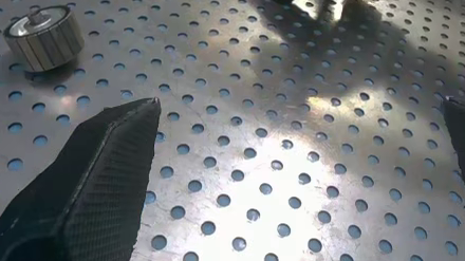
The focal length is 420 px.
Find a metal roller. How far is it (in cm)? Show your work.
Position in the image: (45, 39)
Opposite edges: (14, 54), (76, 23)
Size in the image = √((76 − 14)² + (54 − 23)²) = 69 px
Actual size ≈ 3.6 cm
Distance = focal length × actual size ÷ size in the image = 420 × 3.6 ÷ 69 = 21.9 cm
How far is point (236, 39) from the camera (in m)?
0.287
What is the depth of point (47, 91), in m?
0.227
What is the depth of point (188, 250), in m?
0.179
